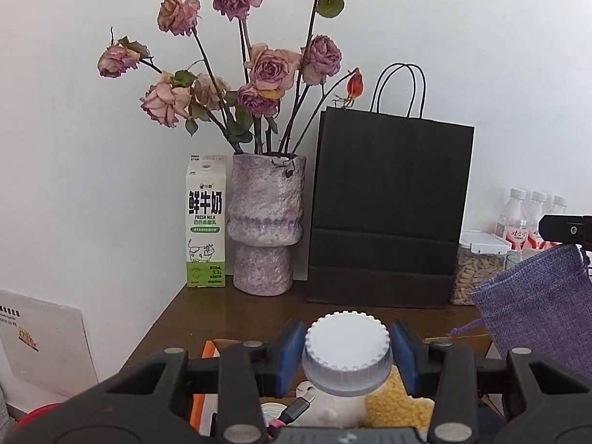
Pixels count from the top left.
Which is bigger in real life, the black paper bag seen at column 391, row 211 or the milk carton seen at column 206, row 221?

The black paper bag

Looking at the black paper bag seen at column 391, row 211, would the white ribbed bottle cap seen at column 347, row 353 have to come closer to the camera or go farther from it to end up there?

Farther

To get to the black paper bag seen at column 391, row 211, must the milk carton seen at column 206, row 221 move right or left in the picture?

Right

right or left: where does the milk carton seen at column 206, row 221 have to go to get to the white ribbed bottle cap seen at column 347, row 353?

Right

To put the black paper bag seen at column 391, row 211 at the white ribbed bottle cap seen at column 347, row 353, which way in the frame must it move? Answer with up or down.

Down

To end up at the milk carton seen at column 206, row 221, does the white ribbed bottle cap seen at column 347, row 353 have to move farther from the camera or closer to it?

Farther

